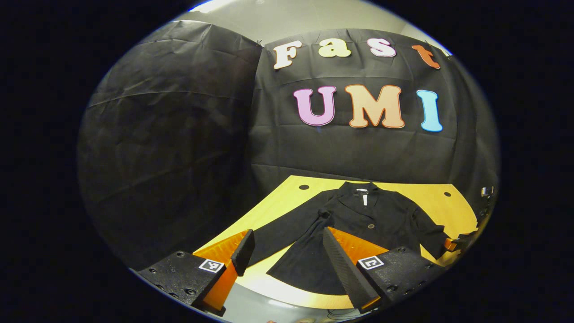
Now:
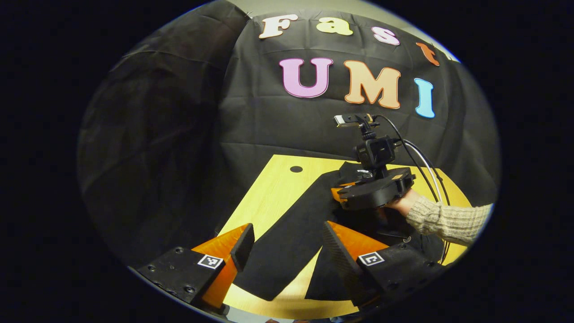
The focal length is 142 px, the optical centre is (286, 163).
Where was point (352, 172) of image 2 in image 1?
[349, 191]
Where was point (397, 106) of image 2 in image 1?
[401, 124]
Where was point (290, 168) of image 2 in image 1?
[299, 186]
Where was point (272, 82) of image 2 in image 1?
[290, 111]
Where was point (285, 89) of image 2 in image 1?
[300, 119]
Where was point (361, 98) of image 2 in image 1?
[365, 122]
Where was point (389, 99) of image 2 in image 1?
[392, 118]
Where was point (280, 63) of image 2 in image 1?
[294, 93]
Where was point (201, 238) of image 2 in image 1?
hidden
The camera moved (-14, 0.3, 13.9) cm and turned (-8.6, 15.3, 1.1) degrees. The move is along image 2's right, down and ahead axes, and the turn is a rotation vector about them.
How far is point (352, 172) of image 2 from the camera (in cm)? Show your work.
In image 1: (349, 191)
Lens distortion: too large to triangulate
Estimated depth ≈ 51.3 cm
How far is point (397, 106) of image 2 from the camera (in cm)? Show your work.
In image 1: (401, 124)
Lens distortion: too large to triangulate
Estimated depth ≈ 54.8 cm
